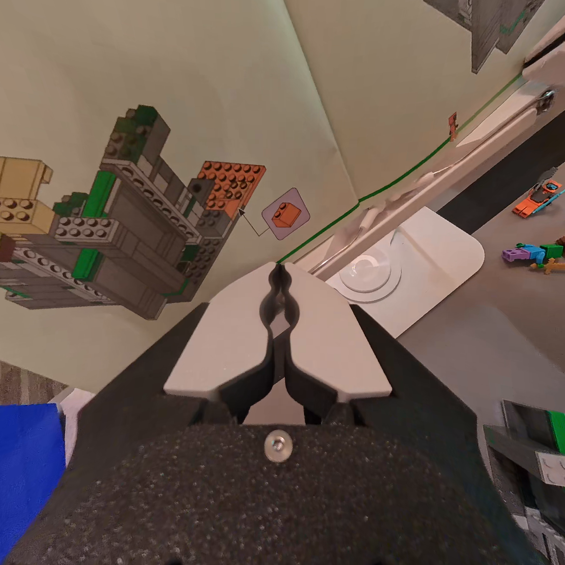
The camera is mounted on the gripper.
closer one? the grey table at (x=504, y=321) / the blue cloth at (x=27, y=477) The grey table.
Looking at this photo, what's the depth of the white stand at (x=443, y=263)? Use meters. 0.277 m.
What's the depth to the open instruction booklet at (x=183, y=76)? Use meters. 0.076 m.
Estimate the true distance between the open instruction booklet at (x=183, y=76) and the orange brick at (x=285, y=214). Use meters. 0.062 m.
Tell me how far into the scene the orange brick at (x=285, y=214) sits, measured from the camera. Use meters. 0.118 m.
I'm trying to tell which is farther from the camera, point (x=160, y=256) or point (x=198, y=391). Point (x=160, y=256).
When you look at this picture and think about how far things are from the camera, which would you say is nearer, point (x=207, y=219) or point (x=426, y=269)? Point (x=207, y=219).
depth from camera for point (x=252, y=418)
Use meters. 0.296 m.
